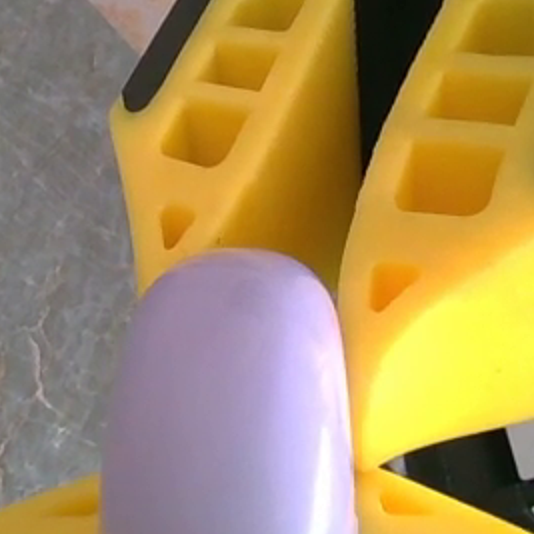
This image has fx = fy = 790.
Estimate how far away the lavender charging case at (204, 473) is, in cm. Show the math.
Physical span: about 2.0 cm
Endpoints: (103, 473), (353, 473)
Apparent span = 353 - 103 = 250 px
Depth = focal length * physical span / apparent span = 790 * 2.0 / 250 = 6.3 cm
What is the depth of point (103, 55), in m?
0.631
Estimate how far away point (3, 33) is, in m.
0.552
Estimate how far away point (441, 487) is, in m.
0.427
